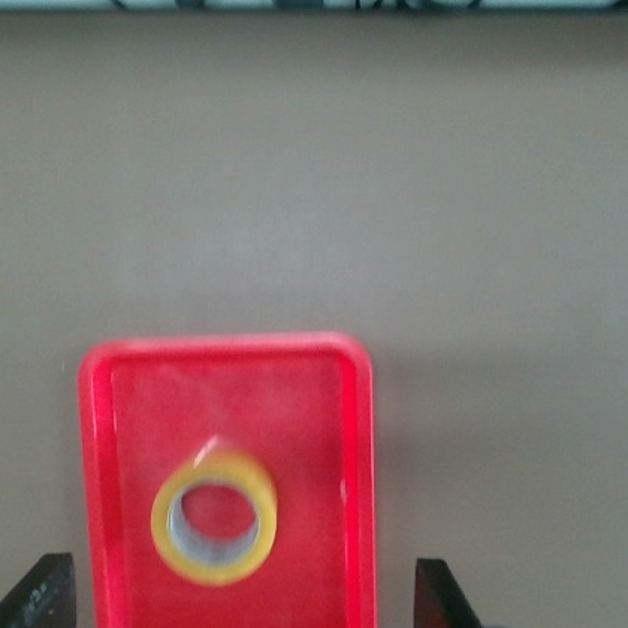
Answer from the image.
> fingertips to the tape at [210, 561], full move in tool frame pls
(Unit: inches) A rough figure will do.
left: 2; down: 6; forward: 14
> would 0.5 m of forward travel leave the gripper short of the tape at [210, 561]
No.
